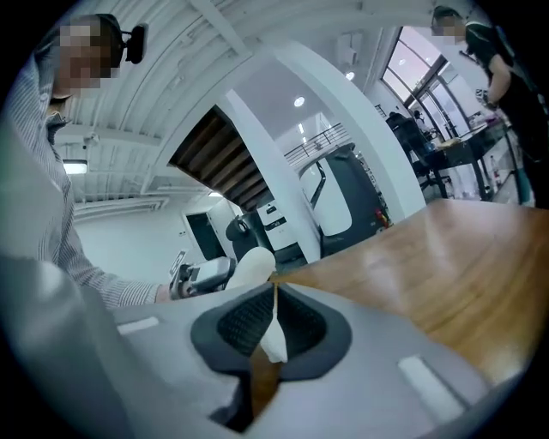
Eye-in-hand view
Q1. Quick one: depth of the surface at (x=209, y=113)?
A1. around 155.5 centimeters

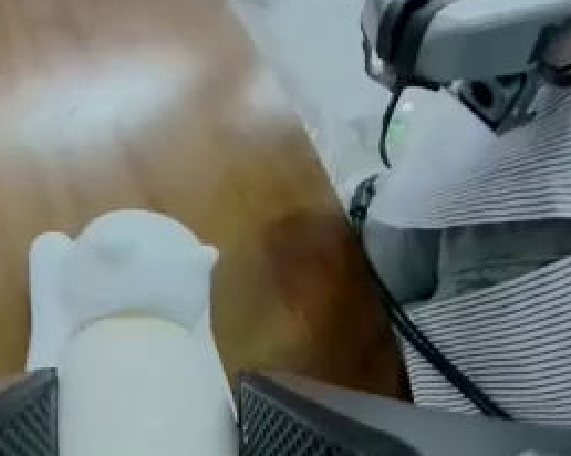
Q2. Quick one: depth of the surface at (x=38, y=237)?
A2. around 12.5 centimeters

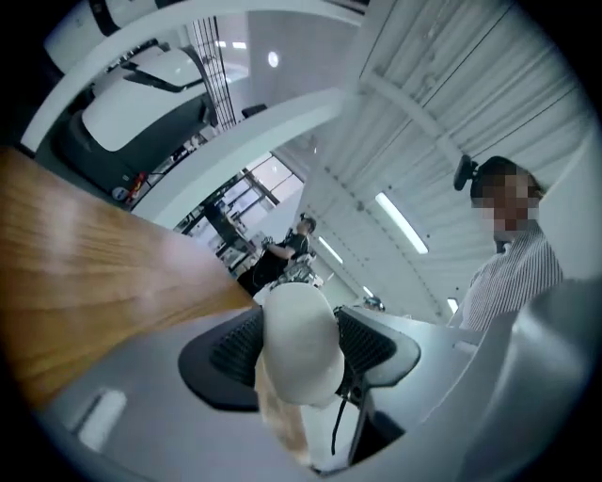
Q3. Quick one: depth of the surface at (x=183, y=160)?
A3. around 77.2 centimeters

